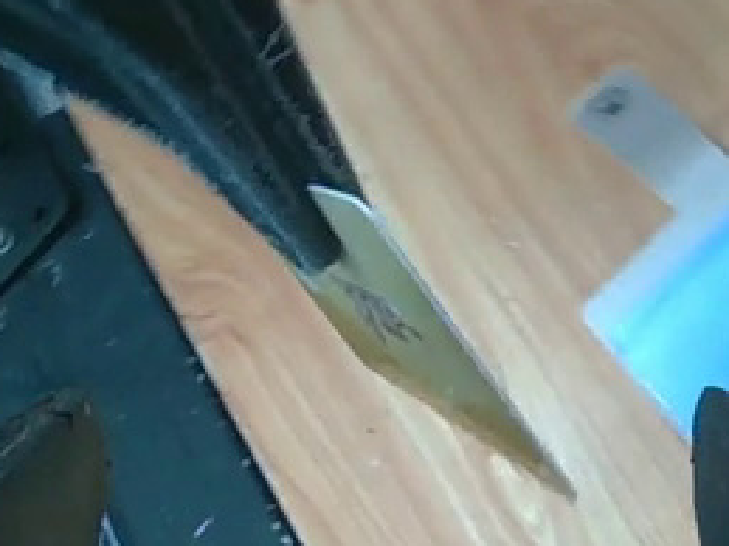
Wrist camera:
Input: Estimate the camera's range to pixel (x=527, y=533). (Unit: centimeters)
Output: From where the picture was taken, pixel (x=527, y=533) is about 35.8 centimeters away.
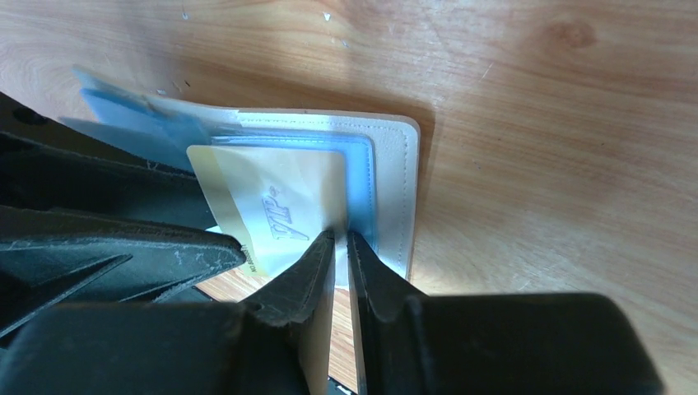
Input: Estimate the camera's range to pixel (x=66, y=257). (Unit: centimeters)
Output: From where the picture was taken, pixel (x=66, y=257) is about 10.9 centimeters away.
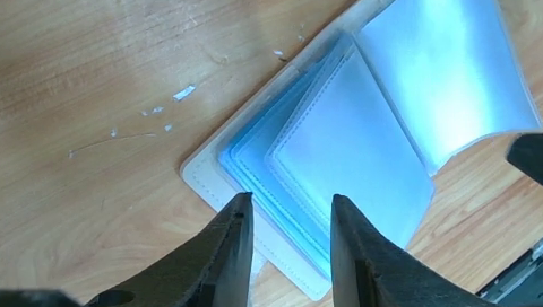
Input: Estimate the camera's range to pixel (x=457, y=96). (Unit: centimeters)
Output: From where the picture was taken, pixel (x=457, y=96) is about 21.9 centimeters away.
